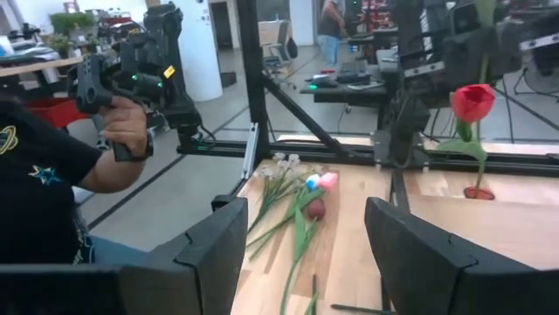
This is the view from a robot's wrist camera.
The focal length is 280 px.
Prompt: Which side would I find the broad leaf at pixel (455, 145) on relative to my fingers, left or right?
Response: Right!

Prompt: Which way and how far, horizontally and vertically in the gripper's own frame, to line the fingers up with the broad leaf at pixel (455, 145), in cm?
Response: Go 19.8 cm right and 4.8 cm down.

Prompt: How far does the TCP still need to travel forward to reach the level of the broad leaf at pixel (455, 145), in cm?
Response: Something like 22.5 cm.

